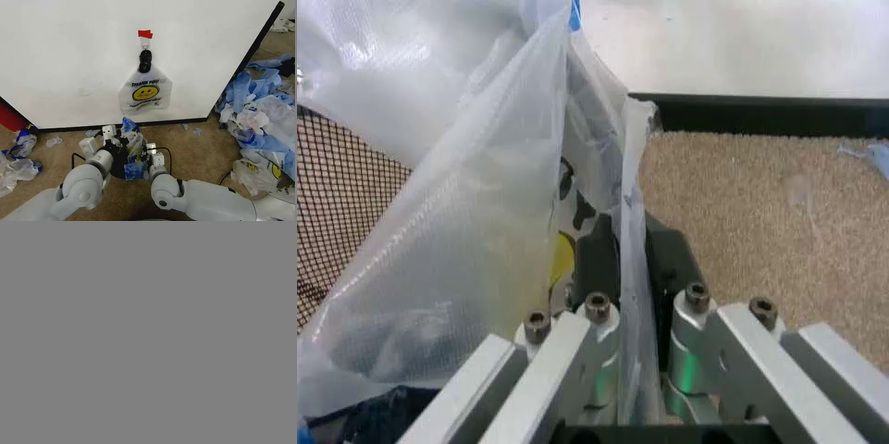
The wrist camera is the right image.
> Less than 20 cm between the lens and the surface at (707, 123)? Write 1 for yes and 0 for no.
0
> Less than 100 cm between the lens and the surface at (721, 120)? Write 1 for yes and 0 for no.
1
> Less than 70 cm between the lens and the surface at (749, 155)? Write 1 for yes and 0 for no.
1
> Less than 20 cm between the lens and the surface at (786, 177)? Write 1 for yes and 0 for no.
0
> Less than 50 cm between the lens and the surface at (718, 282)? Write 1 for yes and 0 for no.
1
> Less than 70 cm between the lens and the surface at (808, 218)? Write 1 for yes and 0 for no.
1
